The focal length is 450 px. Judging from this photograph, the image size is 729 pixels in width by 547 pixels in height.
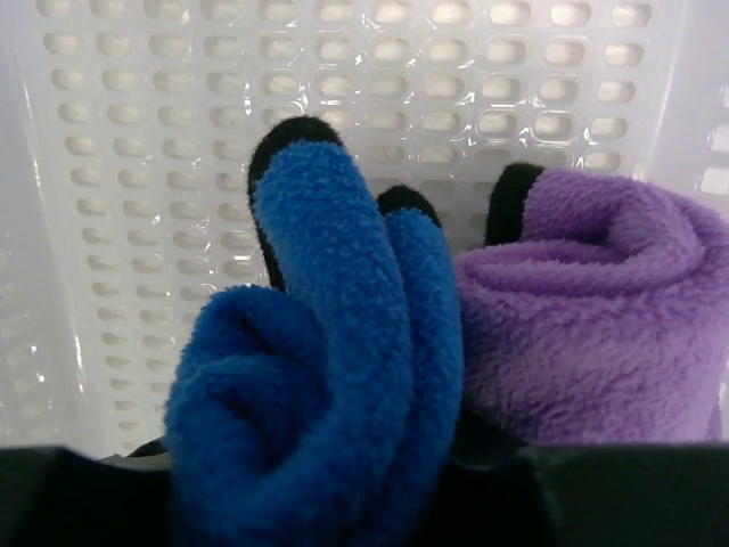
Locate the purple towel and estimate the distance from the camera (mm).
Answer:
[592,331], 70 mm

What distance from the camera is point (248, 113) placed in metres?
0.13

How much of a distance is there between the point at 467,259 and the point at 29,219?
141mm

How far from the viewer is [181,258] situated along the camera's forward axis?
0.485 ft

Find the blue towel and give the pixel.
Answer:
(330,376)

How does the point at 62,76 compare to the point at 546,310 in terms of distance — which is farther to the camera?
the point at 62,76

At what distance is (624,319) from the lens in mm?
69

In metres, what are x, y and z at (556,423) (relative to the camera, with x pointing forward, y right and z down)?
(0.076, 0.032, 0.025)

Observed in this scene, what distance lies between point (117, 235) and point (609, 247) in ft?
0.47

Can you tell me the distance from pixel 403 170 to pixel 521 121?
36mm

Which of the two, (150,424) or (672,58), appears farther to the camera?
(150,424)

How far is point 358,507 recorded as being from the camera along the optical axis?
2.16 inches

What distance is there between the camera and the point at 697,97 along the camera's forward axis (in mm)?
113

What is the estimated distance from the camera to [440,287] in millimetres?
73

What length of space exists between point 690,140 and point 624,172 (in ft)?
0.06

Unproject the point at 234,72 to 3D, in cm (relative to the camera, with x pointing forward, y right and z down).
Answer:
(12.7, -4.0, -5.9)

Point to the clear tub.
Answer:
[137, 171]

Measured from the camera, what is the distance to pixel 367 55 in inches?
4.86

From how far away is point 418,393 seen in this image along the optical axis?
0.209 feet

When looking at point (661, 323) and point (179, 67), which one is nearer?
point (661, 323)
